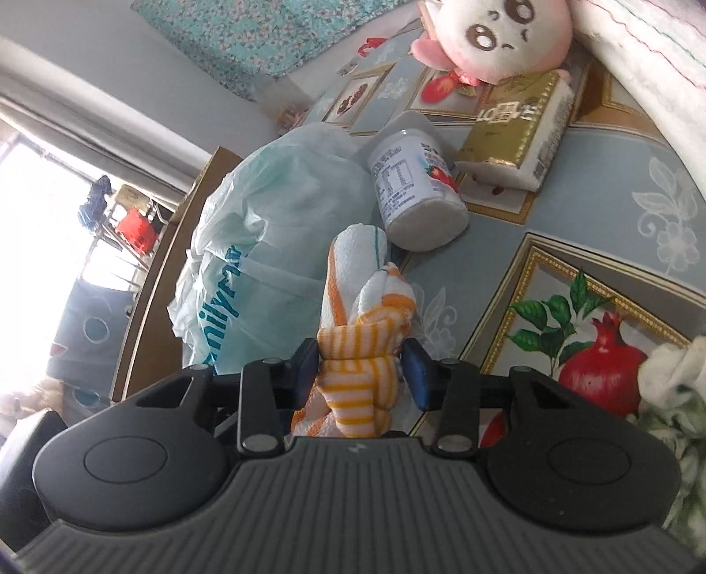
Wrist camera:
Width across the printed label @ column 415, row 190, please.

Roughly 44 millimeters

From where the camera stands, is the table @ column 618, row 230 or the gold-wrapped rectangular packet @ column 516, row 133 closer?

The table

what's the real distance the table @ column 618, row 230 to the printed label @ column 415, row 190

Roughly 108 millimeters

